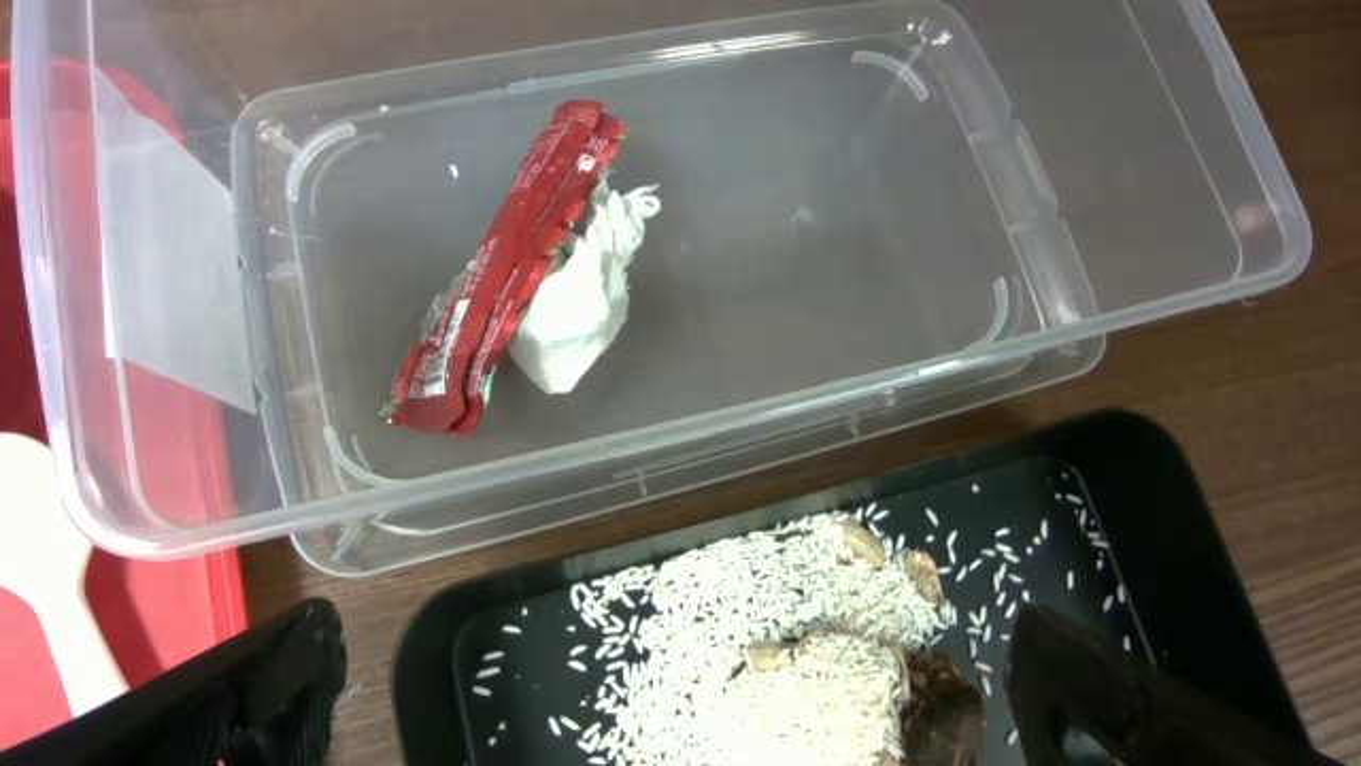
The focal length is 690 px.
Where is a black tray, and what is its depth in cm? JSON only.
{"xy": [1149, 511], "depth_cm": 24.7}
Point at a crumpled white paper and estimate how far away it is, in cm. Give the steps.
Location: (579, 309)
Edges: (558, 265), (628, 305)
Size in the image = √((628 - 558)² + (305 - 265)²) = 81 px
Actual size ≈ 2.7 cm
Depth = focal length · actual size / size in the image = 690 · 2.7 / 81 = 23.0 cm
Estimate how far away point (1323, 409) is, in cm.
29.3
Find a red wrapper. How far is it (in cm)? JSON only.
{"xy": [513, 264], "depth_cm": 22.0}
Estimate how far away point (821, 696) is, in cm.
23.0
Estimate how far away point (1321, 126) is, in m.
0.34
